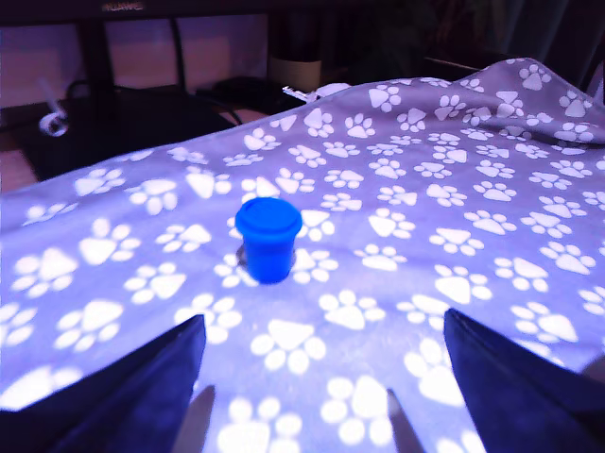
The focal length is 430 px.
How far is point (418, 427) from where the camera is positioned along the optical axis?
0.581 feet

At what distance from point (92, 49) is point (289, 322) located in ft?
1.121

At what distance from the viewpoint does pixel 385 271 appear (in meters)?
0.255

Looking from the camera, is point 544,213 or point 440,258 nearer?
point 440,258

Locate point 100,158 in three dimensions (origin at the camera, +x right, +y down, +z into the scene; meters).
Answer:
(-0.166, -0.058, 0.347)

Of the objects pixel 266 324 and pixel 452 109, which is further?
pixel 452 109

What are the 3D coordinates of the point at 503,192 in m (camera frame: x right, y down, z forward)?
(0.162, -0.031, 0.351)

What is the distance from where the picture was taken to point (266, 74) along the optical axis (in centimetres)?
58.3

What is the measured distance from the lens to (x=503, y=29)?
1.853ft

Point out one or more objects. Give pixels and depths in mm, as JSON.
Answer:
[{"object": "single capsule", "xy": [268, 239], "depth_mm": 218}, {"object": "table", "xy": [492, 188], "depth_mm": 356}]

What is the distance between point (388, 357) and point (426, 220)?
5.30 inches

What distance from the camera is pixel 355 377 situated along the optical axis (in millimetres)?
194

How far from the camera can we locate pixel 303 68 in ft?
1.691

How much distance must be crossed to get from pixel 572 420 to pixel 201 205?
0.261 meters

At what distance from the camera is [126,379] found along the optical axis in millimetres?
89

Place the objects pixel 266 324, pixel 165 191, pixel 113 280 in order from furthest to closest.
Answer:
1. pixel 165 191
2. pixel 113 280
3. pixel 266 324

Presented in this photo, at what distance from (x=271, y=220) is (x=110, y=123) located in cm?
26.0

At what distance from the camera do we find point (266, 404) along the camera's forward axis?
0.180m
